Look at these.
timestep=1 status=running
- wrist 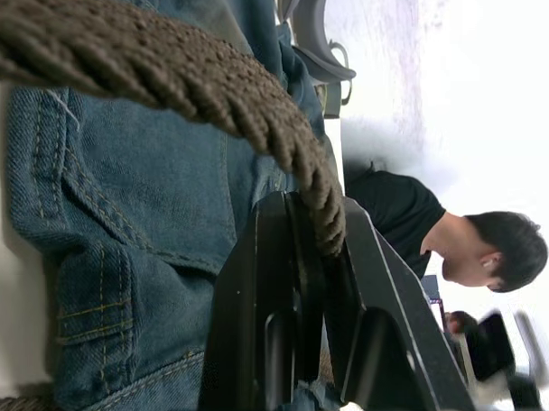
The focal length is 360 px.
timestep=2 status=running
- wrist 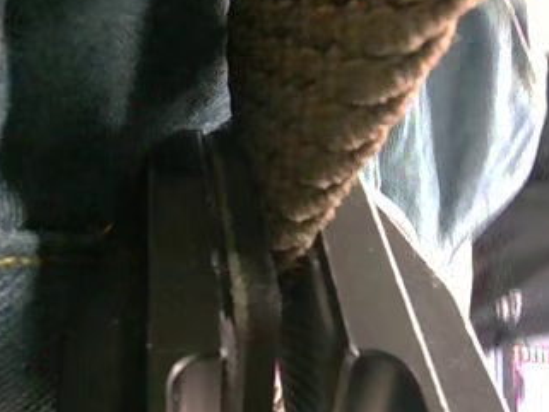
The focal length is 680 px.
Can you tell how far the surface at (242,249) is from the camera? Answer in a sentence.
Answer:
I'd estimate 7 cm.
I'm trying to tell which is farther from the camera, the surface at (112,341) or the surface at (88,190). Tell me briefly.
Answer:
Farther: the surface at (88,190)
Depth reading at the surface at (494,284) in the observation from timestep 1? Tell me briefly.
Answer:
Somewhere near 95 cm.
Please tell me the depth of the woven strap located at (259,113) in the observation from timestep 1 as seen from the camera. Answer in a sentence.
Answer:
Its depth is about 6 cm.
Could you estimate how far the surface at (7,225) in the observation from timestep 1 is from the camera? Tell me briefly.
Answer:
12 cm or so.
